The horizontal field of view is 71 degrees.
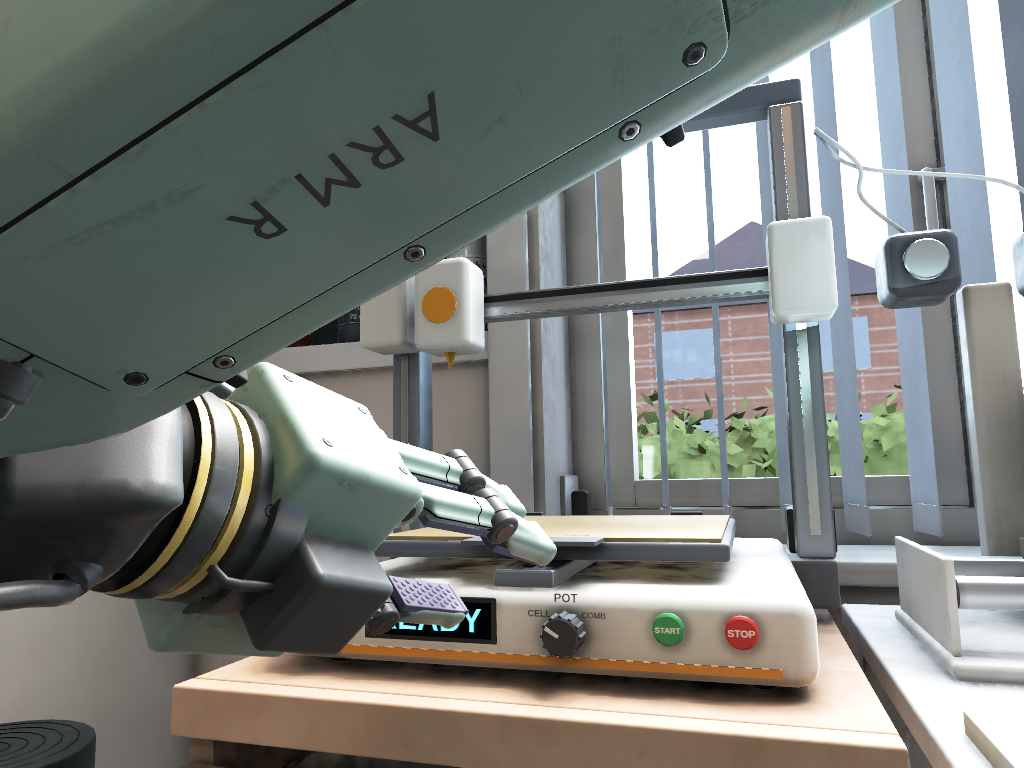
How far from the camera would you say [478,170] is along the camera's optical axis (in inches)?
4.80

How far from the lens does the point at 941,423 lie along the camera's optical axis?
96.3 centimetres

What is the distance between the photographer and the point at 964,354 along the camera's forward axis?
2.191 ft

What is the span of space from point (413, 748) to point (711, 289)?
435 mm

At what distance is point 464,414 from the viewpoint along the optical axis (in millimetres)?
996

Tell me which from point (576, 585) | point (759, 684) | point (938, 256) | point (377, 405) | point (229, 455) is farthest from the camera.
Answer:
point (377, 405)

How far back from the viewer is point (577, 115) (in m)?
0.119

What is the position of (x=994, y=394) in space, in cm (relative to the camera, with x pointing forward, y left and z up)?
(64.4, -42.9, -0.9)

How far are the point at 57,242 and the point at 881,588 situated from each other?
89.5 centimetres

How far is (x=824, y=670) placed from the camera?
0.453 metres

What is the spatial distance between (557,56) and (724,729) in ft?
1.122

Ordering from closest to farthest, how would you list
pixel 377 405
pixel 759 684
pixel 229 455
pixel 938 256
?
pixel 229 455, pixel 759 684, pixel 938 256, pixel 377 405

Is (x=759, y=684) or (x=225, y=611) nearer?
(x=225, y=611)

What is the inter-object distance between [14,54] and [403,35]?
0.182 feet

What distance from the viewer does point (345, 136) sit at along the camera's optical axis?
0.109m

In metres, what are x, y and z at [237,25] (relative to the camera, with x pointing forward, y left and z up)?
(0.093, 0.035, 0.046)

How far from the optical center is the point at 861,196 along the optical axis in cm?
68.9

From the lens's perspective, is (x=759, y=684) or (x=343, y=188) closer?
(x=343, y=188)

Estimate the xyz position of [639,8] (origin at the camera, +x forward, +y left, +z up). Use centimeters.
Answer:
(10.7, -1.9, 5.5)

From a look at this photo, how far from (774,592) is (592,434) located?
684mm

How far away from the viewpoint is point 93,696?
91.6 cm

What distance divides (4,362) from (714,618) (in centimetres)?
37.4

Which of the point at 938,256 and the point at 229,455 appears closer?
the point at 229,455
